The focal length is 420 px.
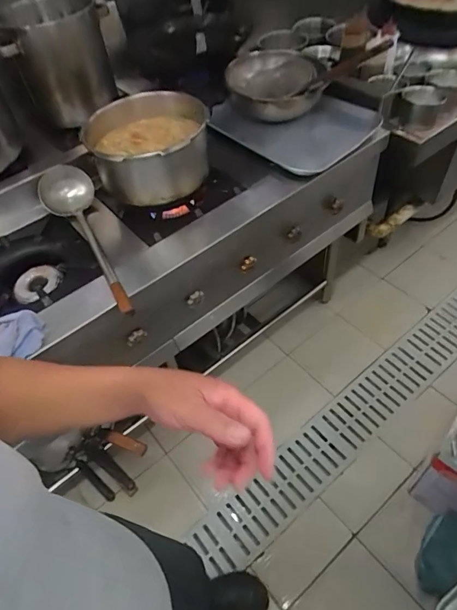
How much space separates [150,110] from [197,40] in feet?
2.226

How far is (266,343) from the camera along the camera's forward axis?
178.0 centimetres

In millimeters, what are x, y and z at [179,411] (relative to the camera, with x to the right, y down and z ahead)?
(-43, 93, 367)

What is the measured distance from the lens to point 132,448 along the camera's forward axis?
1.308 metres

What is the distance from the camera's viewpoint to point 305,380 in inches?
65.67

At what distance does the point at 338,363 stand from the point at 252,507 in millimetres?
708

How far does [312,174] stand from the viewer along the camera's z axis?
107.0 cm

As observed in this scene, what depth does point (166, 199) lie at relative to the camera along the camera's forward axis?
38.02 inches

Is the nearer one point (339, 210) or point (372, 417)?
point (339, 210)

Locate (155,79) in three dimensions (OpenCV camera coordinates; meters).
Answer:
(-0.242, -0.744, 1.385)

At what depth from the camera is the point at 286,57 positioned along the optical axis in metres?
1.201

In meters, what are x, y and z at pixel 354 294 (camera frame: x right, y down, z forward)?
(0.587, -0.047, 1.956)

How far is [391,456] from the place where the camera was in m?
1.479

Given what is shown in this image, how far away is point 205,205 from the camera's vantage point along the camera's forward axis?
3.548ft

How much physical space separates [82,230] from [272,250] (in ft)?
1.654

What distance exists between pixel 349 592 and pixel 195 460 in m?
0.620

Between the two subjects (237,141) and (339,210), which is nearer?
(237,141)

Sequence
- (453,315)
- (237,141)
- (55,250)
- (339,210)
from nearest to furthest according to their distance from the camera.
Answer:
(55,250)
(237,141)
(339,210)
(453,315)

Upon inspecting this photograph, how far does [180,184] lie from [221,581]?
114.2cm

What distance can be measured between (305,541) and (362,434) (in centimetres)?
42.3

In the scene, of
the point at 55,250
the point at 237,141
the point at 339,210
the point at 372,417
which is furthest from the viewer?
the point at 372,417

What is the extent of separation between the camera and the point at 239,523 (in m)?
1.386

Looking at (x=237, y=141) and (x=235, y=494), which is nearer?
(x=237, y=141)
